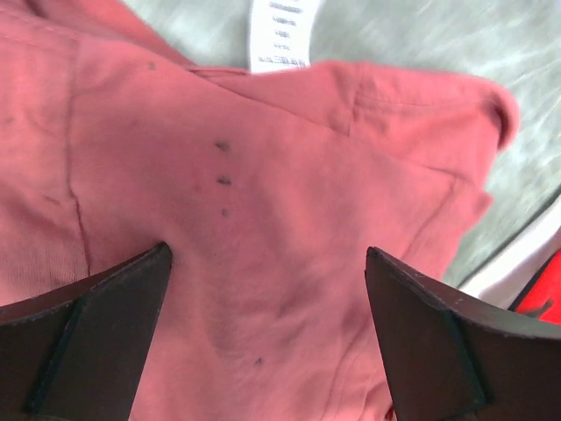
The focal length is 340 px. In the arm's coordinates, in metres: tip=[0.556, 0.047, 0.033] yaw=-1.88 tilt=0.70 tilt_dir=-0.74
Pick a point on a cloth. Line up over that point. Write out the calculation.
Cloth: at (267, 177)
Spot straight below the gripper: (262, 249)
Gap right in the picture ≈ 0.003 m
Gap up in the picture ≈ 0.033 m
Picture right, in the arm's axes = (cos(yaw), sin(yaw)) = (cos(-1.88), sin(-1.88)) = (-0.304, -0.953)
Picture up, in the arm's axes = (-sin(yaw), cos(yaw)) = (0.953, -0.304)
Move = gap right · picture right + gap up · picture up = 0.003 · (-0.304, -0.953) + 0.033 · (0.953, -0.304) = (0.031, -0.013) m
New position = tip + move = (0.556, 0.047) + (0.031, -0.013) = (0.587, 0.034) m
Length of the move = √(0.031² + (-0.013)²) = 0.034 m
Lined up to begin with (within 0.02 m)? 0.034 ≥ 0.02, so no
